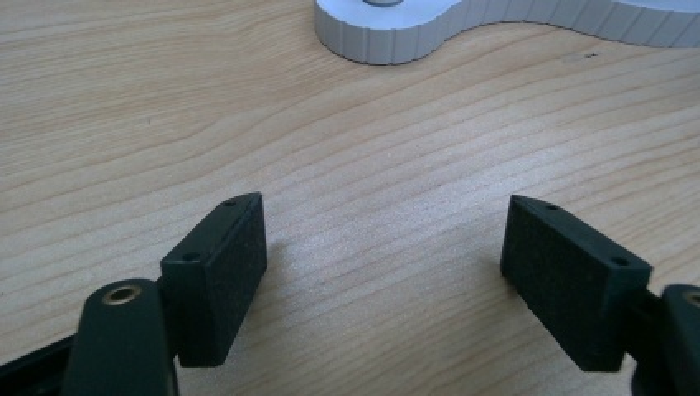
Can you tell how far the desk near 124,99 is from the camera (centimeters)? 13.7 cm
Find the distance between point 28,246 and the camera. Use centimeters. 10.7 cm
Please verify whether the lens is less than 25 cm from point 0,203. yes
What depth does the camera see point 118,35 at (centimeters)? 15.5 cm
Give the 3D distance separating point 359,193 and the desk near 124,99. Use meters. 0.099 m
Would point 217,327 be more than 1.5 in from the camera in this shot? yes
